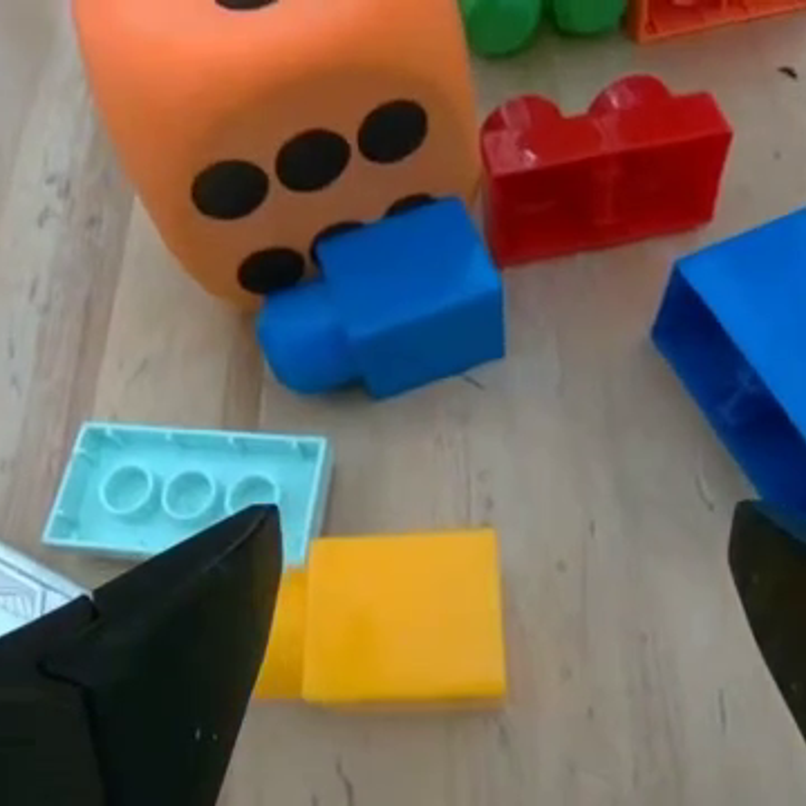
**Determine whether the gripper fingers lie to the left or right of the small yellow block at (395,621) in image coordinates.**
Right.

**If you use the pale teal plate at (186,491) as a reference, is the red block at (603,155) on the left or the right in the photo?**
Right.

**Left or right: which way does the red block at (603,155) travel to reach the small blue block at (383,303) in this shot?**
Left.

